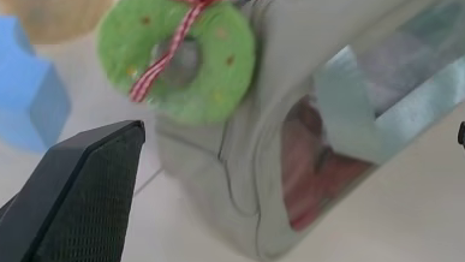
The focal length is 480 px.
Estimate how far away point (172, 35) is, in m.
0.208
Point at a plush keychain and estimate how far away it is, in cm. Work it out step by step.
Location: (177, 47)
Opposite edges: (99, 39), (254, 64)
Size in the image = √((254 − 99)² + (64 − 39)²) = 157 px
Actual size ≈ 7.0 cm
Distance = focal length × actual size / size in the image = 480 × 7.0 / 157 = 21.4 cm
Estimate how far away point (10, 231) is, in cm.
6.1
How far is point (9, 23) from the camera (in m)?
0.369
